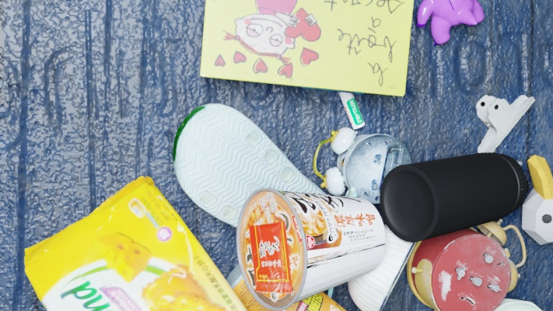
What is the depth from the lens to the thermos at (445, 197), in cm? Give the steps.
Edge pixels: (380, 212), (525, 174)
Real span parallel to the image plane ≈ 17.8 cm
Apparent span = √((525 - 380)² + (212 - 174)²) = 150 px
Focal length ≈ 710 px
Depth = focal length · real span / apparent span = 710 · 17.8 / 150 = 84.3 cm
